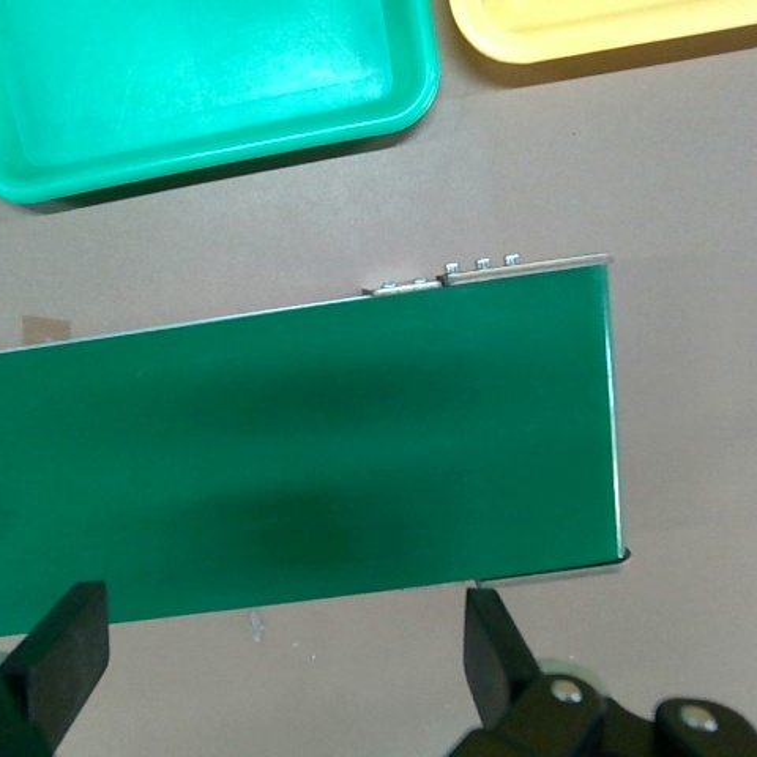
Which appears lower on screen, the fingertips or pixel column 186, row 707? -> Pixel column 186, row 707 is lower in the photo.
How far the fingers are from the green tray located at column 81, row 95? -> The fingertips are 12.1 inches from the green tray located at column 81, row 95.
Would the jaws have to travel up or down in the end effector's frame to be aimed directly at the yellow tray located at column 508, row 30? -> In gripper coordinates, pointing straight at the yellow tray located at column 508, row 30 requires the gripper to move up.
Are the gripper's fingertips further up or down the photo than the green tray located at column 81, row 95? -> In the photo, the gripper's fingertips appear further down.
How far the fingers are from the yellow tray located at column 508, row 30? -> The fingertips are 12.2 inches from the yellow tray located at column 508, row 30.
